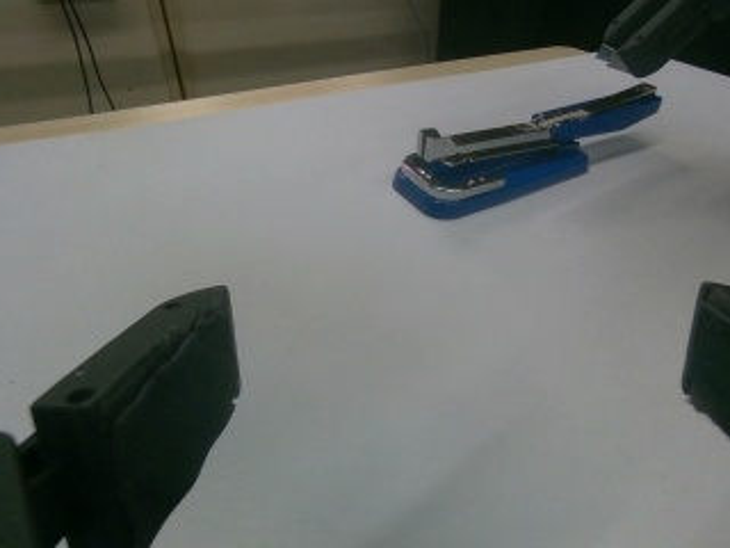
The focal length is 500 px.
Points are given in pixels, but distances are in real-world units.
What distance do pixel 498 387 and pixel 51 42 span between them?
4.574 feet

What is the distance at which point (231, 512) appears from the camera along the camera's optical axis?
0.510ft

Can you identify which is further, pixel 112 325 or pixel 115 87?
pixel 115 87

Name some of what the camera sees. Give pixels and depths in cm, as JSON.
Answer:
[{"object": "stapler", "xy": [498, 167], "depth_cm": 29.6}]

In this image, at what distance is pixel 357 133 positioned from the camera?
0.374 m

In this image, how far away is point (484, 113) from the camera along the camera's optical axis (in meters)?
0.411

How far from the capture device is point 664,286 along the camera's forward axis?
0.770 feet

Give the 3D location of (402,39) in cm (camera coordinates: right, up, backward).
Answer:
(13.2, 80.4, -169.4)

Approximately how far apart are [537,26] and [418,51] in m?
0.655

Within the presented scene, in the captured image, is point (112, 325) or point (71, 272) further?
point (71, 272)

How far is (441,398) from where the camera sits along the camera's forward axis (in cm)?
18.6

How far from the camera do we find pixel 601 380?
0.624 ft

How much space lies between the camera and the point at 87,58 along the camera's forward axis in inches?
48.96

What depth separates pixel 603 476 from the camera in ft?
0.523

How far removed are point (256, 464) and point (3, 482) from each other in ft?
0.391

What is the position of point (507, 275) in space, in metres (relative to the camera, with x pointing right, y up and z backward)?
(0.071, -0.001, -0.242)

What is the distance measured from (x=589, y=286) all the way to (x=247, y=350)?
0.163 metres
